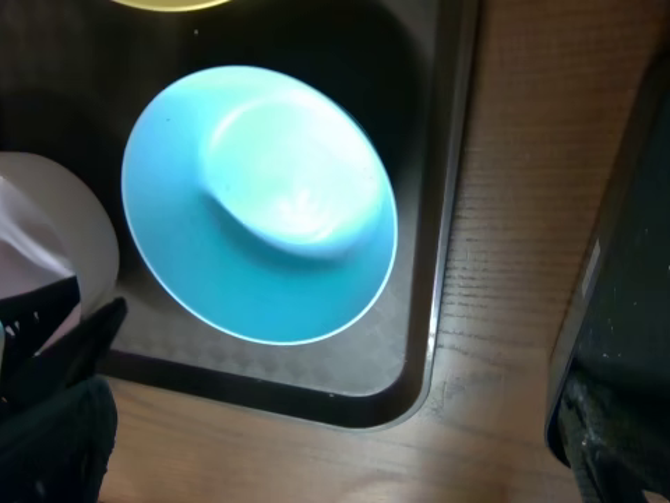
The depth of the spot at (437, 461) minus the depth of the spot at (21, 312) comes out to 7 centimetres.
The depth of the spot at (112, 285) minus the depth of the spot at (540, 102) comes out to 9 centimetres.
The depth of the spot at (447, 445) minus the depth of the spot at (247, 161) comes out to 6 centimetres.
The camera sees the spot at (353, 348) at a depth of 26 centimetres.
Going straight from the spot at (447, 445) to the spot at (112, 285) covers 22 centimetres.
As the crow flies, the spot at (540, 102) to the spot at (21, 312) is 25 centimetres.
